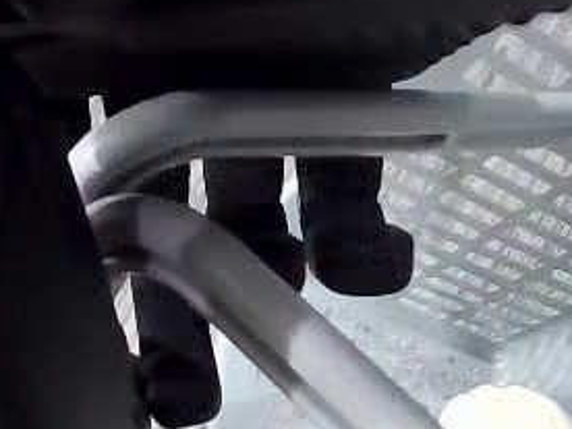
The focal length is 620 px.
- the surface at (63,382) depth: 2.5 inches
- the surface at (280,322)–the surface at (119,133) distance: 1.4 inches
- depth to the surface at (280,322): 3.7 inches
- depth order the surface at (199,390) vs the surface at (75,94) - farther: The surface at (199,390)
- range to the surface at (386,398): 3.7 inches
- depth to the surface at (121,340): 3.1 inches
- camera range to the surface at (119,133): 3.3 inches
- Distance (the surface at (121,340), the surface at (386,398)): 1.6 inches
